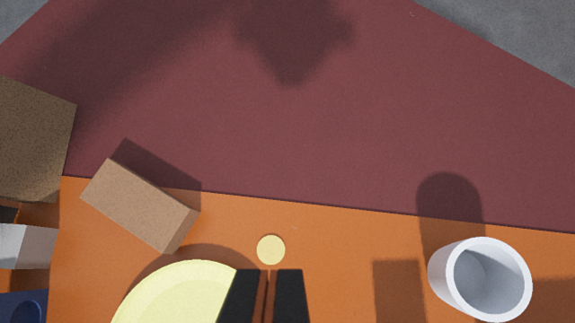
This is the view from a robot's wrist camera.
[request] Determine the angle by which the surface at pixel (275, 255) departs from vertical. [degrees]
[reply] about 90°
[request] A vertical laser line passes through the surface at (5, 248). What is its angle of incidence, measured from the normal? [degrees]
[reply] about 0°
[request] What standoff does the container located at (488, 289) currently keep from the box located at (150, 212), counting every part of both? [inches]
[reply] about 7.4 inches
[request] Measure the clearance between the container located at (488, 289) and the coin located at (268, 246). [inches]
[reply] about 4.4 inches
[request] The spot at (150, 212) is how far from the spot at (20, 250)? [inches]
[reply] about 4.1 inches
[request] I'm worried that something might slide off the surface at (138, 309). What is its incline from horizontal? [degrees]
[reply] about 26°
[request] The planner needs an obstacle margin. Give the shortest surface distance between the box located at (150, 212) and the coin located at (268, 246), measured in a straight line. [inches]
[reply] about 2.3 inches
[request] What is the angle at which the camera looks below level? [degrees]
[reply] about 72°
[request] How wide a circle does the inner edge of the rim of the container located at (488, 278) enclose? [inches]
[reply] about 1.6 inches
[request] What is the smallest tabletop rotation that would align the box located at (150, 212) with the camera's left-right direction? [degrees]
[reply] about 30°
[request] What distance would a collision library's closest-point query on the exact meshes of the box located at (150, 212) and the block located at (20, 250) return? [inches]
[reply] about 1.6 inches
